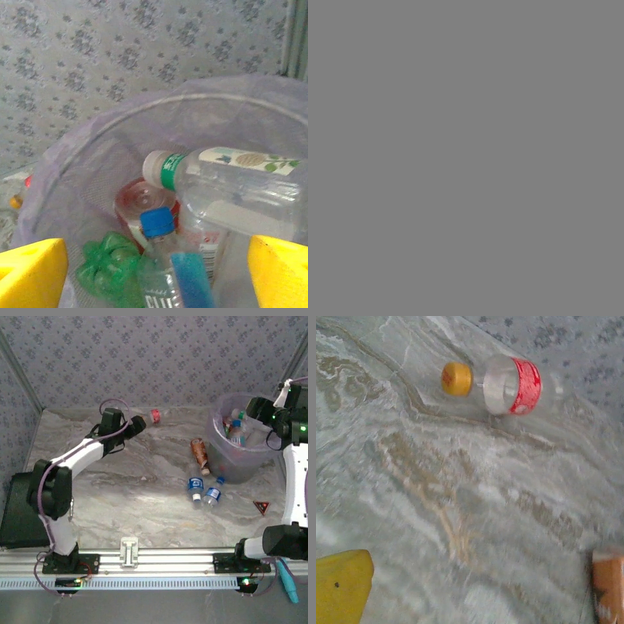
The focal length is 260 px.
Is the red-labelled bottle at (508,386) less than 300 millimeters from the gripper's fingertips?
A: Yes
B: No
A: Yes
